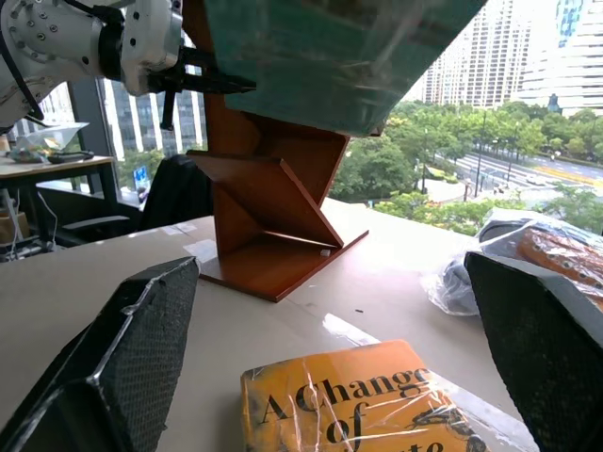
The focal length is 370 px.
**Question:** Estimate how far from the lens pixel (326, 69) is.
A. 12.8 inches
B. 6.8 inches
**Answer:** A

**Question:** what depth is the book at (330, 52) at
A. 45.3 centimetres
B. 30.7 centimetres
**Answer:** B

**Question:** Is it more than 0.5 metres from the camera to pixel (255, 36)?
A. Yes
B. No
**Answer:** B

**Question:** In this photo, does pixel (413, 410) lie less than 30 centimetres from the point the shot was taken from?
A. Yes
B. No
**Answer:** A

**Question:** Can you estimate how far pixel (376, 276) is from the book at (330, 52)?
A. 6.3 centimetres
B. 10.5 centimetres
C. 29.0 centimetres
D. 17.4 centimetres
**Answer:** C

